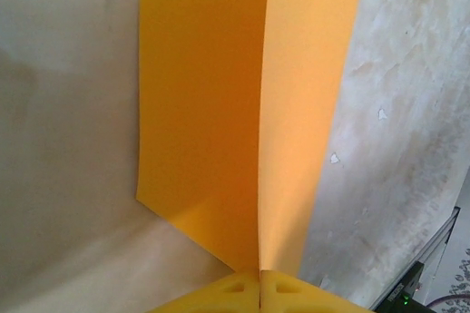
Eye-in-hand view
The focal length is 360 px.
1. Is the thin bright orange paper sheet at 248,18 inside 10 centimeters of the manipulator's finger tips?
Yes
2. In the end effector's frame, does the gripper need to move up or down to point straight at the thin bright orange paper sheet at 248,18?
Up
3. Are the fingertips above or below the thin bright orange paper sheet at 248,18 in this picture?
Below
